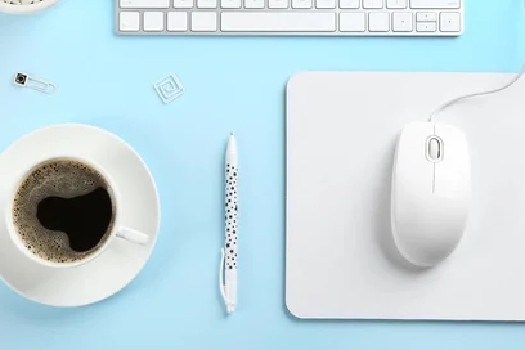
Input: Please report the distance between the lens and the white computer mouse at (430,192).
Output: 77.9 cm.
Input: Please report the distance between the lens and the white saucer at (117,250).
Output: 81.0 cm.
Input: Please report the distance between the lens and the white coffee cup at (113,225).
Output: 78.0 cm.
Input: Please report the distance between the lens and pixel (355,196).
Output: 82.8 cm.
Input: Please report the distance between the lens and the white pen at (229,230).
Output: 82.7 cm.
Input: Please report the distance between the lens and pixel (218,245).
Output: 83.3 cm.
